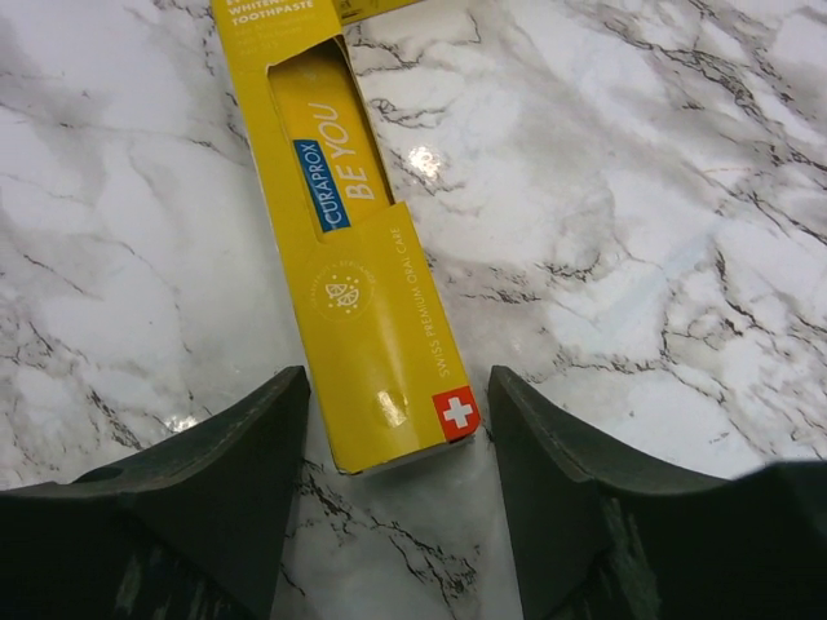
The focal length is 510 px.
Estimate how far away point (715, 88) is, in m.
0.19
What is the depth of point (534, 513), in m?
0.09
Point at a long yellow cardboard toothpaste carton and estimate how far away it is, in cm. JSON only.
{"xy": [383, 355], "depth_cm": 12.1}
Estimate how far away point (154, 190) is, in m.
0.17
